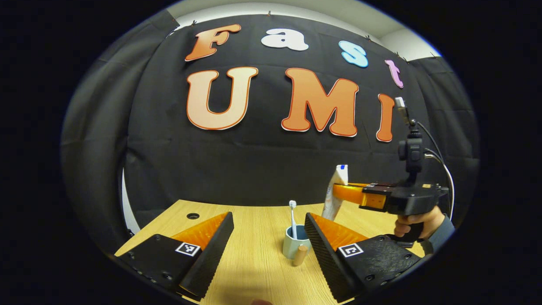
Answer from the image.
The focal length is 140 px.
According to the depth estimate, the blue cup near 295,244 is two hundred seventy-eight millimetres from the camera.
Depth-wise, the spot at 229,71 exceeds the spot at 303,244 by two hundred forty-eight millimetres.
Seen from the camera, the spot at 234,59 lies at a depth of five hundred eleven millimetres.
